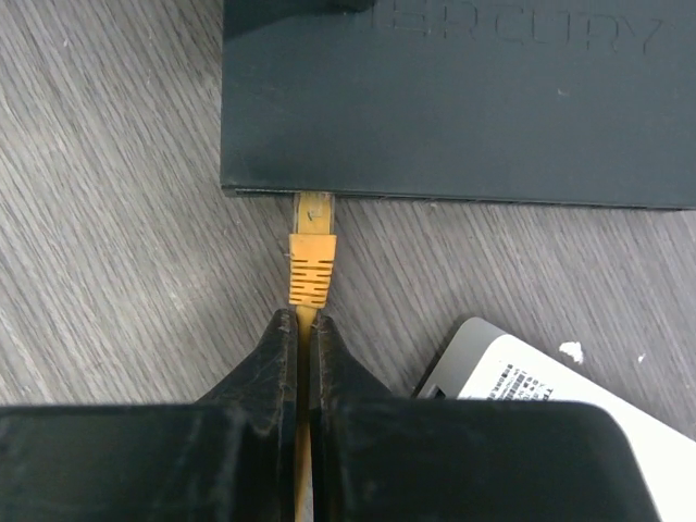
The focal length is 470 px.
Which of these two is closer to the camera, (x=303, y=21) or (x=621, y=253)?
(x=303, y=21)

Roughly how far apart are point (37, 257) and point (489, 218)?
0.476 feet

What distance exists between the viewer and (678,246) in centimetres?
17.8

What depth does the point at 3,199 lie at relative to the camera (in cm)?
13.3

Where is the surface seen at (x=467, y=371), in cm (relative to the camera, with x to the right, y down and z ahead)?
(3.4, 3.2, 13.6)

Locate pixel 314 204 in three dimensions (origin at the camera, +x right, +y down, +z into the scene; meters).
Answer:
(-0.010, -0.016, 0.134)

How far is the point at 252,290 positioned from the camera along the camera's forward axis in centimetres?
14.8

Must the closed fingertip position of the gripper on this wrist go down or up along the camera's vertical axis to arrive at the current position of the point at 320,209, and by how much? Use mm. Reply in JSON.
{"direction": "up", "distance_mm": 35}

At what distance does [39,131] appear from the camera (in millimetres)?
134

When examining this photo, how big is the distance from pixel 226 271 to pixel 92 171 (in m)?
0.05

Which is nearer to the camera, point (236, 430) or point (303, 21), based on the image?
point (236, 430)

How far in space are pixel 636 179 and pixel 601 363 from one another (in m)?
0.07

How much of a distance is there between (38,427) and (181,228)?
0.385ft

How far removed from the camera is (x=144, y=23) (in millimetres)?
140

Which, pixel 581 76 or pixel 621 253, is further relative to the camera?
pixel 621 253

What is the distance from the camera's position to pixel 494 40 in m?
0.14

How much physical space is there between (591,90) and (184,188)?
12.6 centimetres

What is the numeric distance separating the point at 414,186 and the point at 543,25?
0.201ft

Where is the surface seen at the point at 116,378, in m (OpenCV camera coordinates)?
(-0.072, 0.037, 0.140)

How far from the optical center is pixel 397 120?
0.13 meters

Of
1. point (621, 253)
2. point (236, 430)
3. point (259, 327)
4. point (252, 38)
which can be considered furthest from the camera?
point (621, 253)

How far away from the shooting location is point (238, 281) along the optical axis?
0.482 feet

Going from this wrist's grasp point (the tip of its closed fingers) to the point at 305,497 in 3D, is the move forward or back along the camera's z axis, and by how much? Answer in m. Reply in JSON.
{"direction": "back", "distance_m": 0.034}

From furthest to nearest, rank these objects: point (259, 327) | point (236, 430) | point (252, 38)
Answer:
point (259, 327)
point (252, 38)
point (236, 430)

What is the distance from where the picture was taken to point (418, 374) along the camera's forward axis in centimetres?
15.9

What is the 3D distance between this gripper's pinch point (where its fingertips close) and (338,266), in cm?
2.1

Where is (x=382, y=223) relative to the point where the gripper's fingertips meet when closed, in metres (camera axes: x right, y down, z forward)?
(0.025, -0.032, 0.007)
